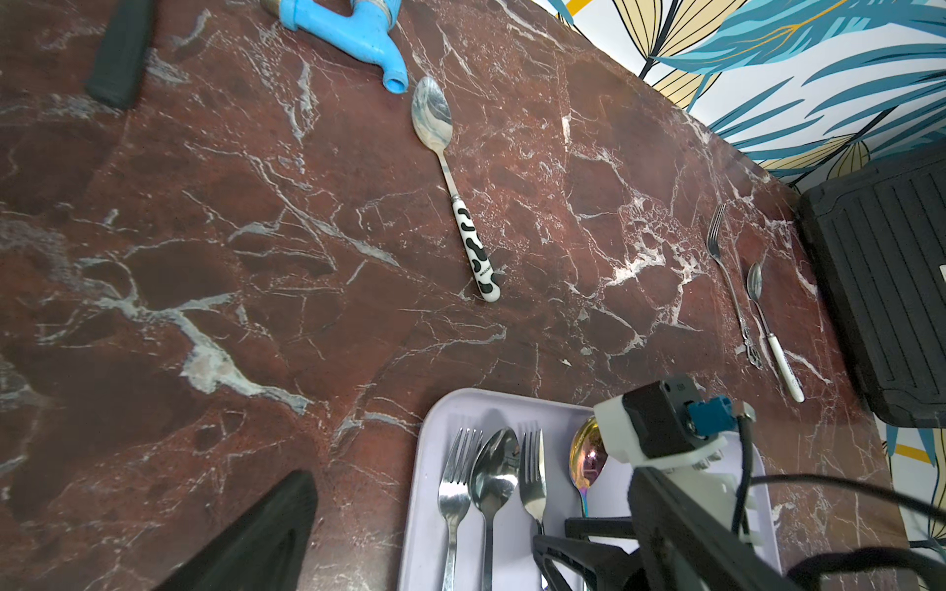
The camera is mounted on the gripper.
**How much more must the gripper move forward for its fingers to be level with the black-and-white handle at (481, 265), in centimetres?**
17.8 cm

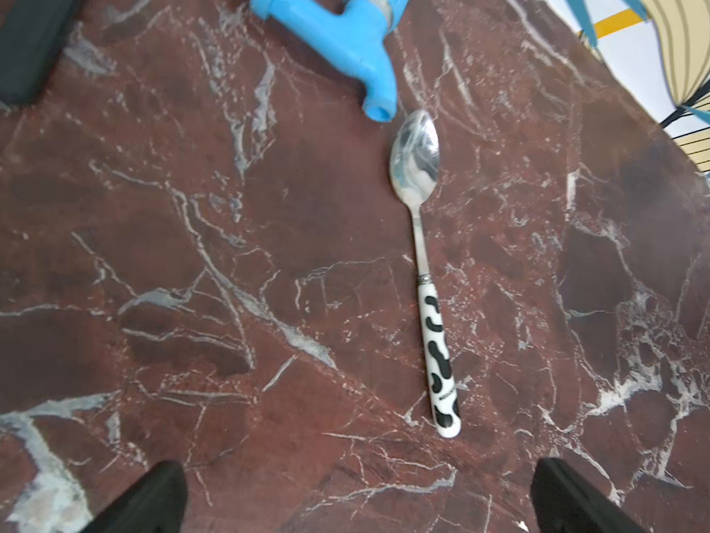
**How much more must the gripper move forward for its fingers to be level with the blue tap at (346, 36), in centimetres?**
17.9 cm

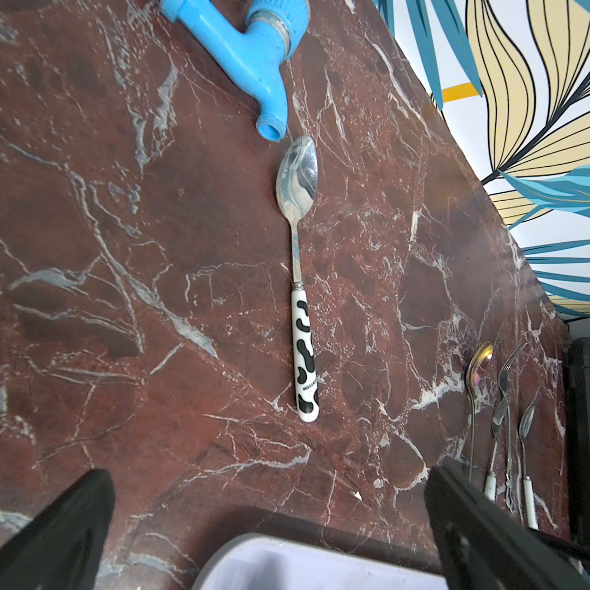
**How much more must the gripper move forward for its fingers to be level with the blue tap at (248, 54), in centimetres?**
18.0 cm

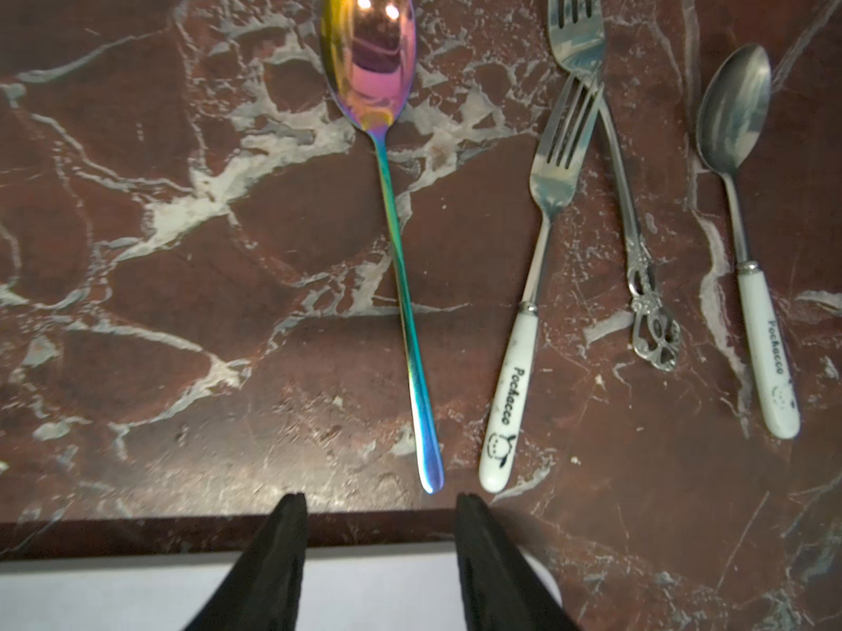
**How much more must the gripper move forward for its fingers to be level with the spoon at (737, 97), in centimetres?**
11.8 cm

